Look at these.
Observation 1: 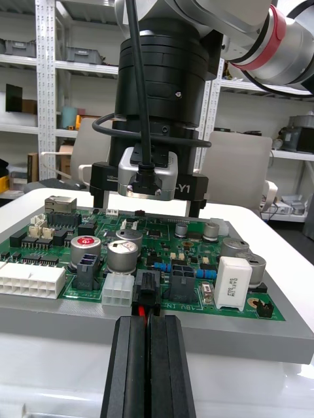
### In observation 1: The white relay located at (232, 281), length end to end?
2.6cm

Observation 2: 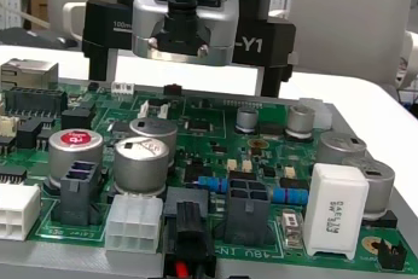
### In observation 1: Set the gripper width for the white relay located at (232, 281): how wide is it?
1.6cm

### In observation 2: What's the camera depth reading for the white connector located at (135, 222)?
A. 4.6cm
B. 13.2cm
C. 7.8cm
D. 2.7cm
B.

